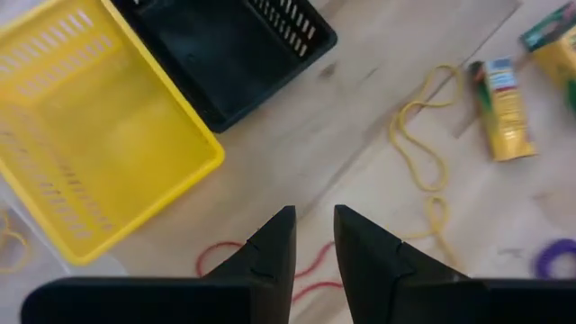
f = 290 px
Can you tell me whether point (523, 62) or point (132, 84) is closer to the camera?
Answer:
Point (132, 84) is closer.
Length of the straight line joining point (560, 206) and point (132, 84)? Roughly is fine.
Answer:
Looks like 39 centimetres.
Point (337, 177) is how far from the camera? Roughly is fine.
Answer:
Estimated at 25 centimetres.
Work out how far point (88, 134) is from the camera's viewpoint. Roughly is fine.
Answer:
Close to 23 centimetres.
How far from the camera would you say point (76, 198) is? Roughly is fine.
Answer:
About 20 centimetres from the camera.
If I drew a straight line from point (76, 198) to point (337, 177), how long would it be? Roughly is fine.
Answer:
It comes to 20 centimetres.
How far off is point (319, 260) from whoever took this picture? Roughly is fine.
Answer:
It's roughly 24 centimetres from the lens.
